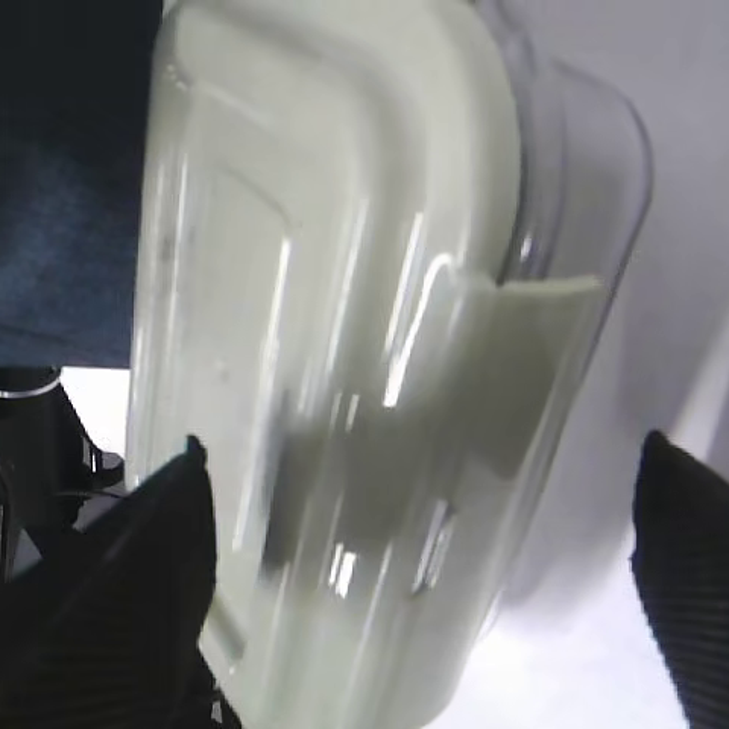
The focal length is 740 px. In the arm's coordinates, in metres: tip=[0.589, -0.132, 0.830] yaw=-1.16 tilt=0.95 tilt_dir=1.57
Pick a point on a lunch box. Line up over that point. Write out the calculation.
Lunch box: at (337, 381)
Going straight down, the gripper lands at: (422, 493)
Offset right in the picture ~ 0.001 m
Offset up in the picture ~ 0.020 m
Picture right, in the arm's axes = (cos(yaw), sin(yaw)) = (cos(-1.16), sin(-1.16)) = (0.399, -0.917)
Picture up, in the arm's axes = (-sin(yaw), cos(yaw)) = (0.917, 0.399)
Move = offset right * picture right + offset up * picture up = 0.001 * (0.399, -0.917) + 0.020 * (0.917, 0.399) = (0.019, 0.007) m
Target = tip + move = (0.589, -0.132) + (0.019, 0.007) = (0.608, -0.125) m
Distance to move = sqrt(0.019**2 + 0.007**2) = 0.02025 m
Lined up to begin with (within 0.02 m)? 0.02025 >= 0.02, so no
